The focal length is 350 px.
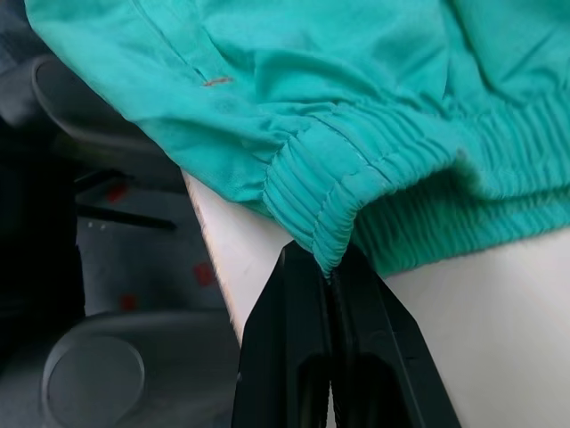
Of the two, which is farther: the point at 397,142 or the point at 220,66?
the point at 220,66

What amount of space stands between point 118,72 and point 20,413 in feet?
0.700

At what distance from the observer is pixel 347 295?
0.066 m

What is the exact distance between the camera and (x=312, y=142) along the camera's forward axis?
0.079 m

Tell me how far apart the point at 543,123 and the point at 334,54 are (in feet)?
0.203

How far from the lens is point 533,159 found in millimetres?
96

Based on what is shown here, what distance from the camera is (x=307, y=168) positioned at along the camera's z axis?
0.077m

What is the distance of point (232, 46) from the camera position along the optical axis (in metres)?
0.109

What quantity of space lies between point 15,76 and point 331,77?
316 millimetres

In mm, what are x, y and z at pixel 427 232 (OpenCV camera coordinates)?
(40, 5, 96)

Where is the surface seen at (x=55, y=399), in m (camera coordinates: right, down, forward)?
(-0.136, 0.112, 0.208)

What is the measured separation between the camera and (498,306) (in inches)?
3.78

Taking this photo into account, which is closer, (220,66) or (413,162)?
(413,162)

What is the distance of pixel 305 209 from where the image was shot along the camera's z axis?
77 mm

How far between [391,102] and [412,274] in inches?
1.91

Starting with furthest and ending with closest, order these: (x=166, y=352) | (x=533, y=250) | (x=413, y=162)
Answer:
(x=166, y=352) → (x=533, y=250) → (x=413, y=162)

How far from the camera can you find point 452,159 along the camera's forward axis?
7.7 cm

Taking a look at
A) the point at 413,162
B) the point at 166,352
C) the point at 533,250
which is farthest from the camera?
the point at 166,352

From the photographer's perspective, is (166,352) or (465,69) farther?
(166,352)

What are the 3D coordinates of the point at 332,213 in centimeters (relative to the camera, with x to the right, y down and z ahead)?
(1.0, 0.0, 7.0)

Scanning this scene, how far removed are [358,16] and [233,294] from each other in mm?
92

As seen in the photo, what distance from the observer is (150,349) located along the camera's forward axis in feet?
0.814

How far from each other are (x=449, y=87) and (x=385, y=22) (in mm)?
27
